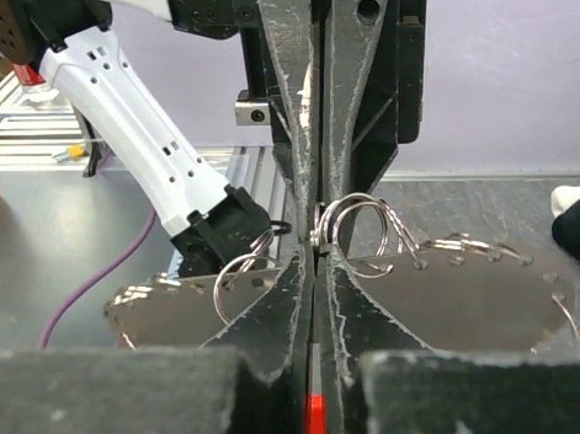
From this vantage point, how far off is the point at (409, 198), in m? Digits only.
0.722
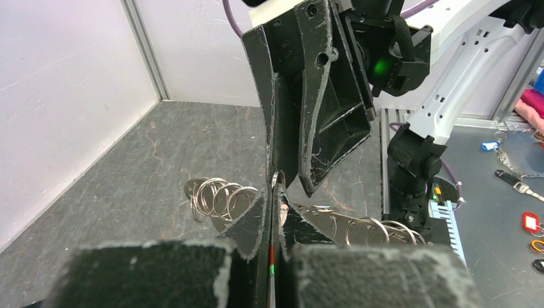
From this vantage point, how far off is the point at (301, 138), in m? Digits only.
0.162
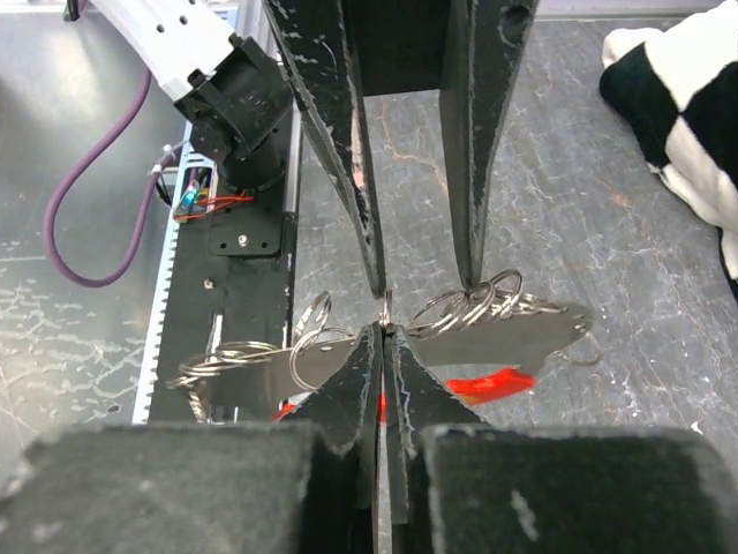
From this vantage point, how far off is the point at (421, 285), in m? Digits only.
0.474
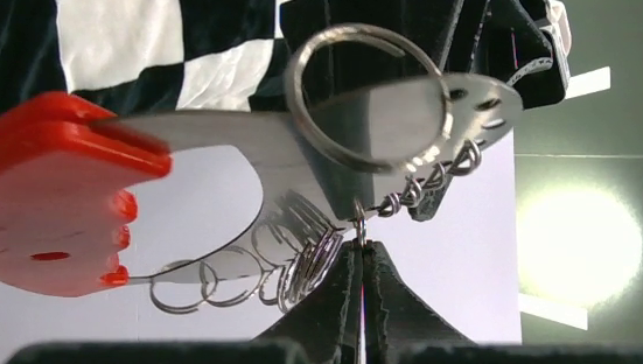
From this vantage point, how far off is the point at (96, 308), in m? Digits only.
0.755
